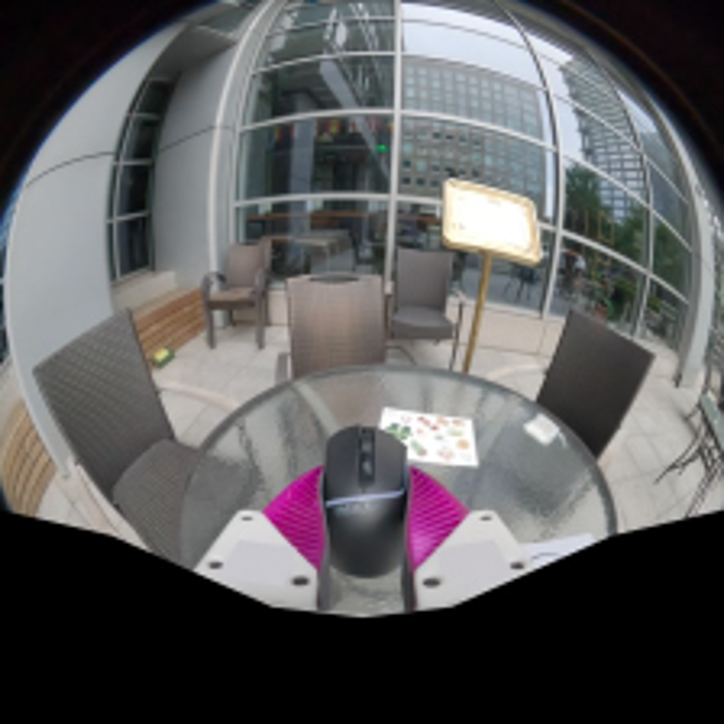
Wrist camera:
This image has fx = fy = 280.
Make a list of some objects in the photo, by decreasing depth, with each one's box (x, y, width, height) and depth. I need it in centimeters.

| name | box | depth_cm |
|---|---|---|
| brown wicker chair | [200, 239, 72, 110] | 270.0 |
| brown wicker chair | [391, 249, 71, 119] | 245.9 |
| wooden bench | [133, 288, 74, 77] | 240.5 |
| yellow object | [152, 349, 23, 19] | 220.9 |
| brown wicker chair | [278, 275, 107, 106] | 141.0 |
| sign stand | [443, 178, 100, 194] | 96.1 |
| white napkin | [524, 414, 35, 32] | 60.3 |
| white paper with pictures | [378, 407, 100, 58] | 58.6 |
| white paper sheet | [524, 533, 71, 36] | 31.0 |

